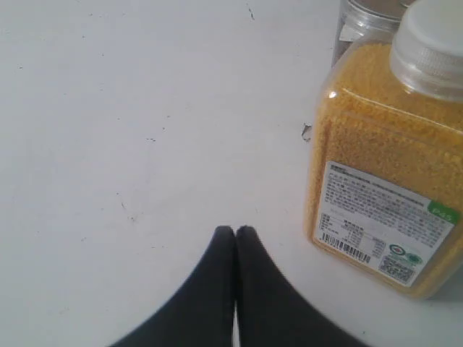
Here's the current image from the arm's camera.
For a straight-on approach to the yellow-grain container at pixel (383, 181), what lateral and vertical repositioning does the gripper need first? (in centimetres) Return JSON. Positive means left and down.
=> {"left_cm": -6.3, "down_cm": -0.9}
